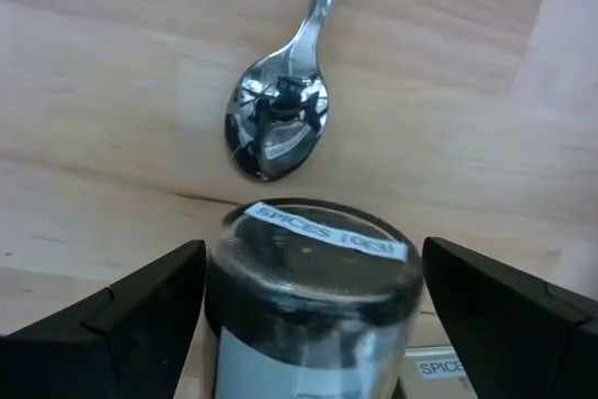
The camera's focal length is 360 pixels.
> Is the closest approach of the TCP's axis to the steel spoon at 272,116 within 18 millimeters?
no
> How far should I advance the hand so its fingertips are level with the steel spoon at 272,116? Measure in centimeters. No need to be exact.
2 centimeters
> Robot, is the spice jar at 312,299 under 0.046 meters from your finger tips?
yes
